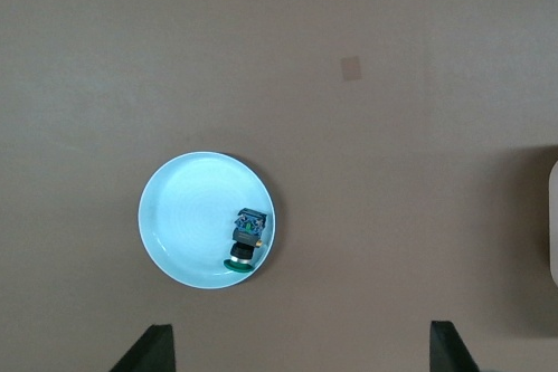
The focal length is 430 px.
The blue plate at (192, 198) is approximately 18.3 cm in width.
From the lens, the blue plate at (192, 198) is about 58.7 cm away.
